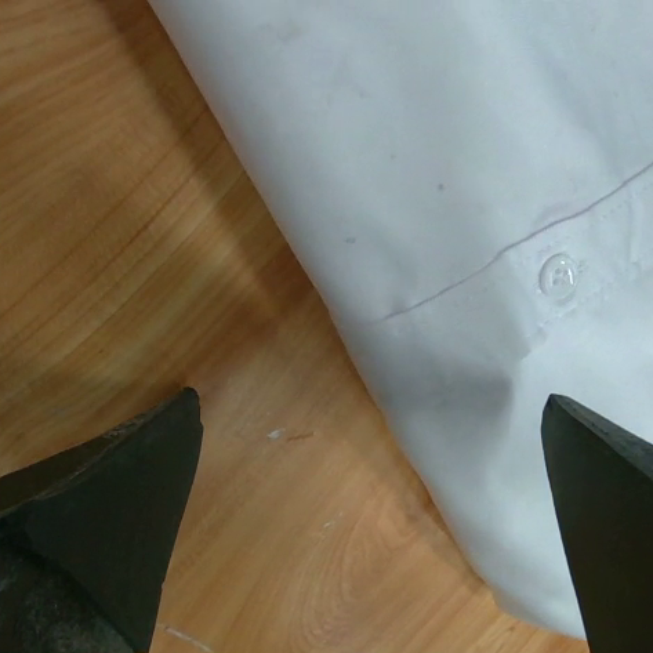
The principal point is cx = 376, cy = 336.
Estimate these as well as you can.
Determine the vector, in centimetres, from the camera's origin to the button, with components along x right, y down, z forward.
(4.8, -1.7, 15.7)
